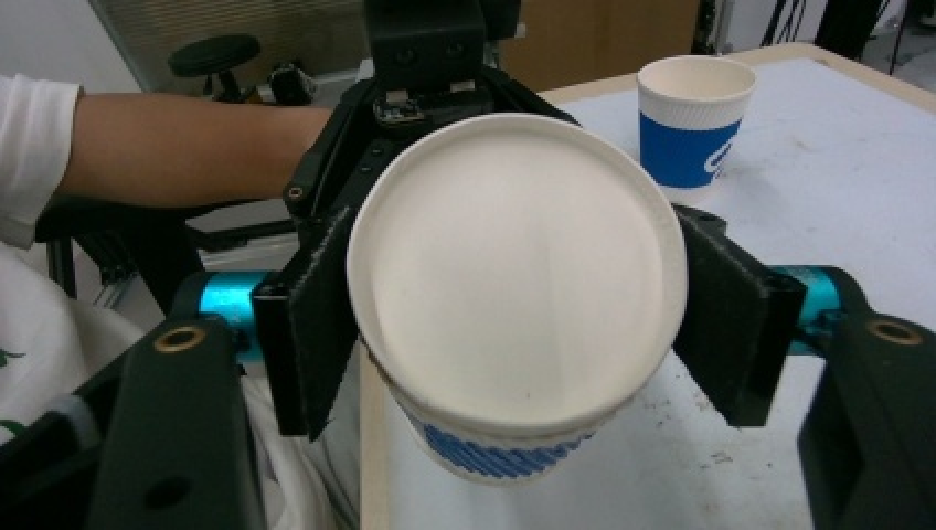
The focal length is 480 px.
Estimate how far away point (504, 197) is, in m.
0.090
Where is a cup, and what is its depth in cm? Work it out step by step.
Position in the image: (687, 157)
Opposite edges: (639, 106), (732, 142)
Apparent size = sqrt((732 - 639)^2 + (142 - 106)^2) = 100 px
Actual size: about 7.0 cm
Depth = focal length * actual size / apparent size = 480 * 7.0 / 100 = 33.6 cm
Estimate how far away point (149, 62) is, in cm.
229.7
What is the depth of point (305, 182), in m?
0.173
